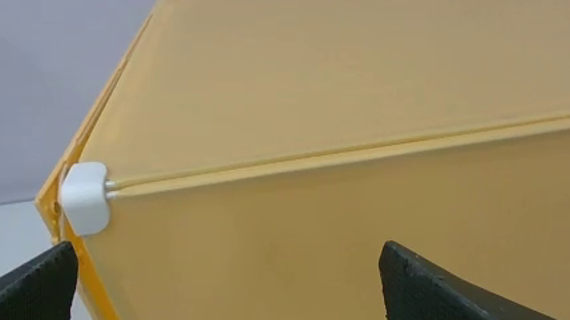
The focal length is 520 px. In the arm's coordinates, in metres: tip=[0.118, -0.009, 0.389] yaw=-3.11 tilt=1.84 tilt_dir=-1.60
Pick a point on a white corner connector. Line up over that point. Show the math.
White corner connector: pixel (84, 205)
Going straight down, the gripper lands at: (243, 317)
Gap right in the picture ≈ -0.074 m
Gap up in the picture ≈ 0.085 m
Picture right, in the arm's axes = (cos(yaw), sin(yaw)) = (cos(-3.11), sin(-3.11)) = (-1.000, -0.032)
Picture up, in the arm's axes = (-sin(yaw), cos(yaw)) = (0.032, -1.000)
Move = gap right × picture right + gap up × picture up = -0.074 × (-1.000, -0.032) + 0.085 × (0.032, -1.000) = (0.077, -0.083) m
New position = tip + move = (0.118, -0.009) + (0.077, -0.083) = (0.195, -0.092) m
Distance to move = √(0.077² + (-0.083)²) = 0.113 m
Lined up already (within 0.02 m)? 0.113 ≥ 0.02, so no
